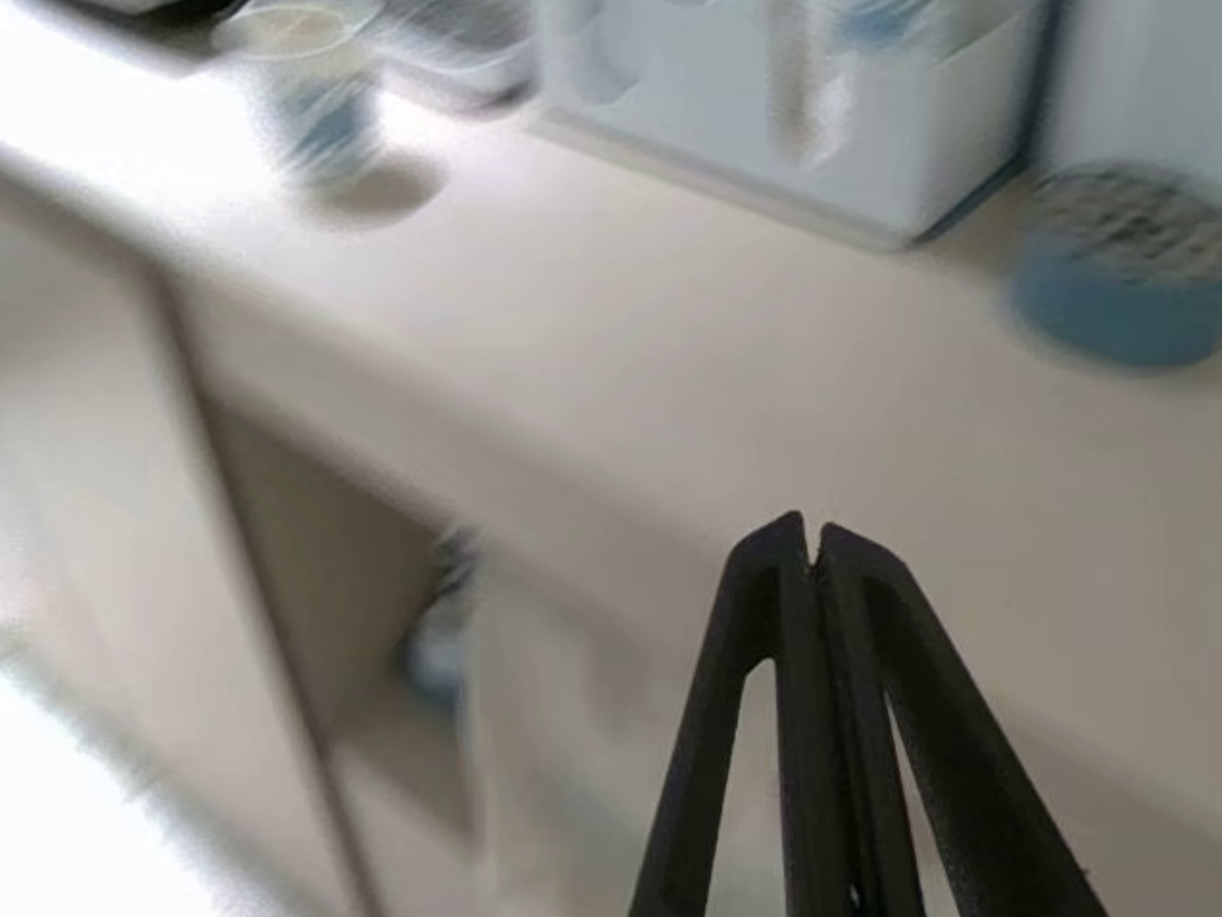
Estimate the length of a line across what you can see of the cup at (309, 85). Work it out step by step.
Actual size ≈ 7.1 cm
Endpoints: (246, 85), (376, 87)
Apparent size = sqrt((376 - 246)^2 + (87 - 85)^2) = 130 px
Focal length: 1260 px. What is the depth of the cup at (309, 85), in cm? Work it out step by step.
Distance = focal length * actual size / apparent size = 1260 * 7.1 / 130 = 68.8 cm
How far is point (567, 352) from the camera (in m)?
0.631
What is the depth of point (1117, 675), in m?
0.489
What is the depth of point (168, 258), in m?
0.715
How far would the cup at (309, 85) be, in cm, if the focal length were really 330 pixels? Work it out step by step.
Distance = focal length * actual size / apparent size = 330 * 7.1 / 130 = 18.0 cm
